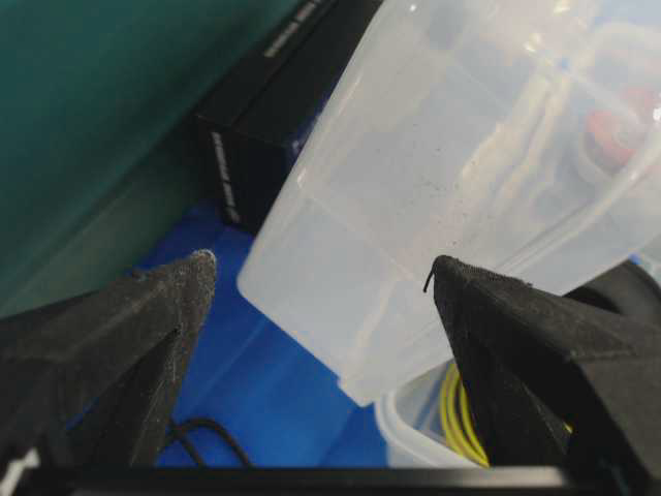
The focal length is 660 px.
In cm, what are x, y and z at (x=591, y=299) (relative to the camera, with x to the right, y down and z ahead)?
(12.1, 2.4, 29.0)

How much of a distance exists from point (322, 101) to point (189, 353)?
0.224 meters

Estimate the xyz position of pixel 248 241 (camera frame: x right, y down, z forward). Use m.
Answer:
(-0.043, -0.002, 0.403)

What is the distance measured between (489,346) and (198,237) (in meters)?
0.298

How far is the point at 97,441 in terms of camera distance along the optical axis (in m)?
0.126

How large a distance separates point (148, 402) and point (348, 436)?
22.1 centimetres

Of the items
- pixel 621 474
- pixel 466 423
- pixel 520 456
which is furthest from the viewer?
pixel 466 423

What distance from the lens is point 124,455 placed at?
0.123 metres

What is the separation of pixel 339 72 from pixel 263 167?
0.069m

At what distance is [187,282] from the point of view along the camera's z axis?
143 millimetres

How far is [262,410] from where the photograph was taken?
13.51 inches

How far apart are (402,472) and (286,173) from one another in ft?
0.860

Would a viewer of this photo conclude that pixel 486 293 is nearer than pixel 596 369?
No

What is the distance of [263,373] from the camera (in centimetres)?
35.6

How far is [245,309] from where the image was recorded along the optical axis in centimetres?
37.8

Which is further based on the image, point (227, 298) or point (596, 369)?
point (227, 298)

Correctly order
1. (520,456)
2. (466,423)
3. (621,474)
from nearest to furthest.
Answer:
(621,474) < (520,456) < (466,423)

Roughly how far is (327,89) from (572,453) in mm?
282

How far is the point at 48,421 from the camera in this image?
3.52 inches

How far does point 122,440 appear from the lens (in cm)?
12.5

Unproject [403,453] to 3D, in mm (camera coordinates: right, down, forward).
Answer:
(36, 89, 281)

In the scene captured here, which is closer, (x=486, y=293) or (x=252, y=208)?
(x=486, y=293)

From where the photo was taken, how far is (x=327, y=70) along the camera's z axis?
360 mm
